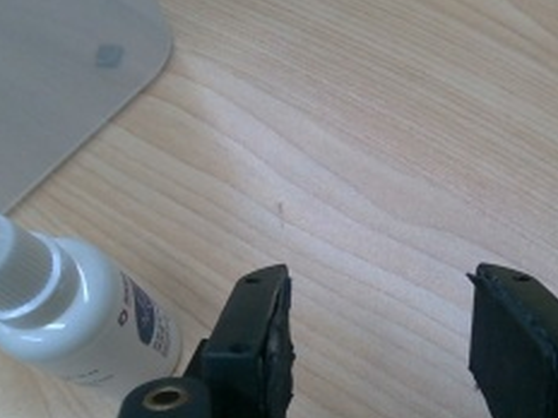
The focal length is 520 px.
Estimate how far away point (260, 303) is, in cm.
8.7
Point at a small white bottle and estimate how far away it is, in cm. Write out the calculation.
Location: (70, 315)
Edge pixels: (16, 355), (67, 239)
Apparent size = sqrt((67 - 16)**2 + (355 - 239)**2) = 127 px
Actual size ~ 2.7 cm
Distance = focal length * actual size / apparent size = 520 * 2.7 / 127 = 11.1 cm
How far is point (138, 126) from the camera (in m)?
0.20
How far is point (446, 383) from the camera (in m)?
0.15
